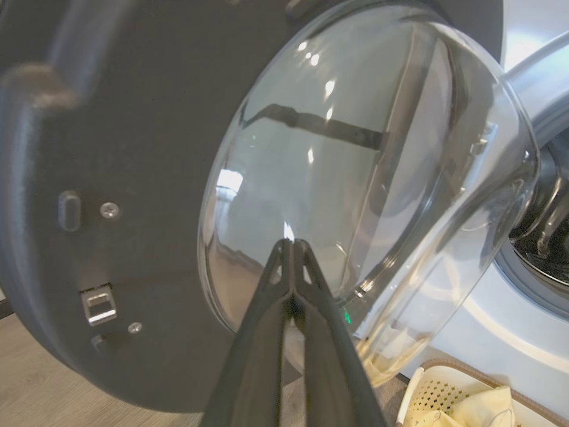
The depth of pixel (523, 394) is 45.0 centimeters.
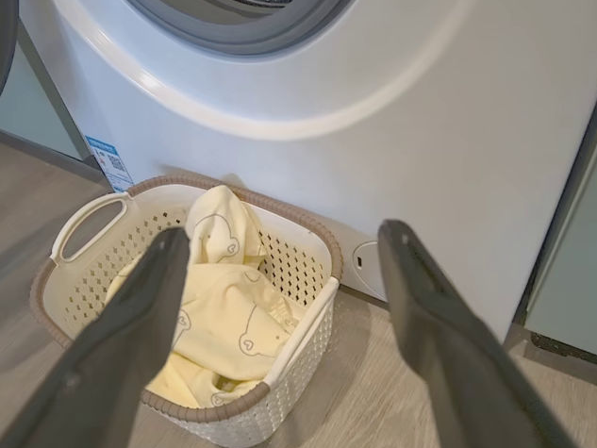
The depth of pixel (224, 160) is 49.8 centimeters.
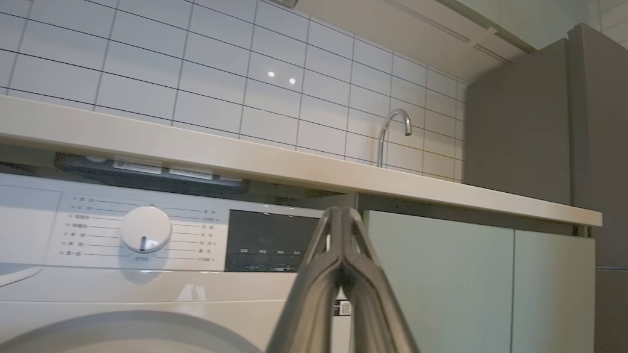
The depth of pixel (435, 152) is 124.9 centimeters.
